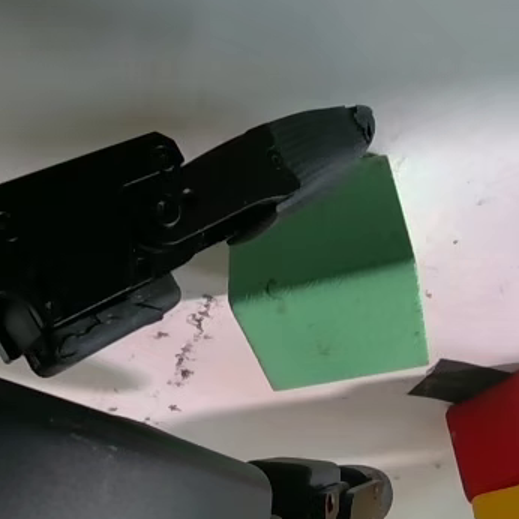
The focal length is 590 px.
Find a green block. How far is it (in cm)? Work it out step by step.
Location: (324, 288)
Edge pixels: (229, 291), (412, 258)
Apparent span = √((412 − 229)² + (291 − 258)²) = 186 px
Actual span ≈ 4.7 cm
Distance from the camera = focal length × actual span ÷ apparent span = 590 × 4.7 ÷ 186 = 14.9 cm
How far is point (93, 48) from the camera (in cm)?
15.4
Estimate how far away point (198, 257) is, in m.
0.21
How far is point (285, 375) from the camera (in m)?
0.18
